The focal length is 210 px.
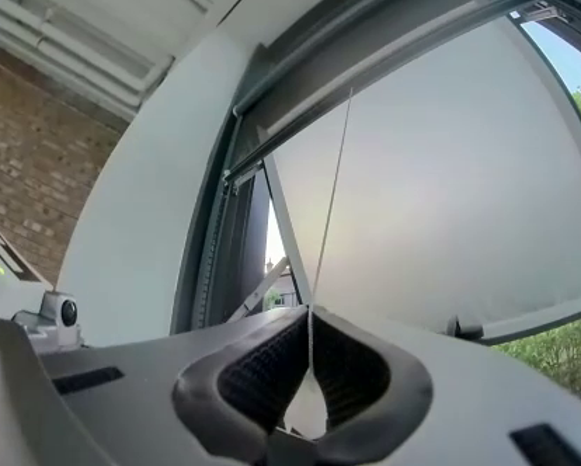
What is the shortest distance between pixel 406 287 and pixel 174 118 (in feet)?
2.579

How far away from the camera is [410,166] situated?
0.424 meters

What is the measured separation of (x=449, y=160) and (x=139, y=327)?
2.424ft

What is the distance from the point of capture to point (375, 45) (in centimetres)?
39.7

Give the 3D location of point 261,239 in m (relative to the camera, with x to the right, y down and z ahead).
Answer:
(-0.089, 0.020, 0.662)

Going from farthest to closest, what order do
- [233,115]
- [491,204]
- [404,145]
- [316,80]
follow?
1. [233,115]
2. [316,80]
3. [404,145]
4. [491,204]

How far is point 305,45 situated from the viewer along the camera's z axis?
439 millimetres

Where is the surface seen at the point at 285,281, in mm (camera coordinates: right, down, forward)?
(-16, 145, 636)

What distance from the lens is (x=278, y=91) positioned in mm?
553

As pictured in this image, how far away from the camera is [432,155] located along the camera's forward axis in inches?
15.23

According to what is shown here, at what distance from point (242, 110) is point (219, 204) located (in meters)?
0.357

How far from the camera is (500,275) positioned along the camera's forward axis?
0.317 meters

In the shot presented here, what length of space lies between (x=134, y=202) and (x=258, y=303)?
1.274ft

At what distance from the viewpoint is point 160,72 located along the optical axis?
1.184 m

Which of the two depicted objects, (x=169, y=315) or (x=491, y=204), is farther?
(x=169, y=315)

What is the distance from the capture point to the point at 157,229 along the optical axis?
46.3 cm

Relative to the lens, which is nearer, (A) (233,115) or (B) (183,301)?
(B) (183,301)

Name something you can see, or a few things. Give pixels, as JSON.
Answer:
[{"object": "bar", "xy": [417, 45]}, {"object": "cord", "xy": [333, 192]}]
